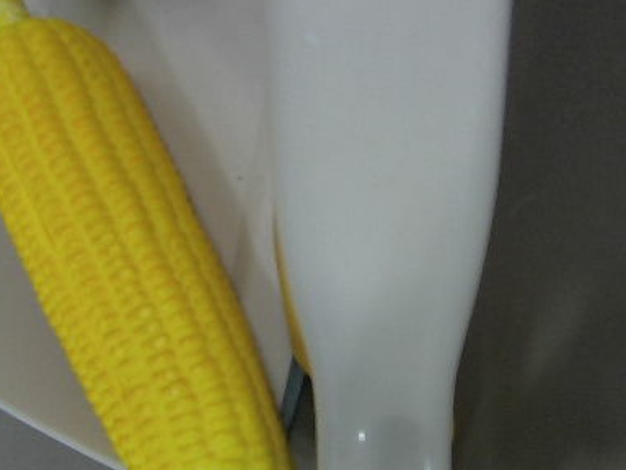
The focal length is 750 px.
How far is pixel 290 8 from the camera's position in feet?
0.383

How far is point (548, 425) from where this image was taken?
0.180 metres

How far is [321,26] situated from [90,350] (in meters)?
0.113

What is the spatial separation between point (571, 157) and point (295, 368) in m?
0.095

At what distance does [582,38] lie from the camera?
16.6 centimetres

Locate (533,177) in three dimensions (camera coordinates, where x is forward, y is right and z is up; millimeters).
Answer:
(175, 51, 13)

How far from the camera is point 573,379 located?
0.574 feet

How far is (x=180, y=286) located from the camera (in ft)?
0.628

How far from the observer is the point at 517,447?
0.185m

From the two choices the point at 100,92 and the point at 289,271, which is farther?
the point at 100,92

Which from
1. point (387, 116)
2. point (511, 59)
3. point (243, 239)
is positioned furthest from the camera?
point (243, 239)

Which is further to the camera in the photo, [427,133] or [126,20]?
[126,20]

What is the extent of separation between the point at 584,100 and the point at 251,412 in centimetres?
10.7

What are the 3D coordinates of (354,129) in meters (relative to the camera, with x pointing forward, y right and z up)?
(0.115, 0.006, 0.016)

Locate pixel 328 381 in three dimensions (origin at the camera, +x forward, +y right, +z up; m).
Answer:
(0.122, 0.003, -0.024)

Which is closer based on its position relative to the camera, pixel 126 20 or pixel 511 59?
pixel 511 59

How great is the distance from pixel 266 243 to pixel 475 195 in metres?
0.107

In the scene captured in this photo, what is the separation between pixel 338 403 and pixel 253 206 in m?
0.106

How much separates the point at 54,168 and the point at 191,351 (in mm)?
58

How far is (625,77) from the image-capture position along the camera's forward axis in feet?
0.531

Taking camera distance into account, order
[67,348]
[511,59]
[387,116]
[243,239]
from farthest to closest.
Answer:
[243,239] → [67,348] → [511,59] → [387,116]

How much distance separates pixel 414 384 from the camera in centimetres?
11.9

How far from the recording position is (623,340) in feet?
0.550
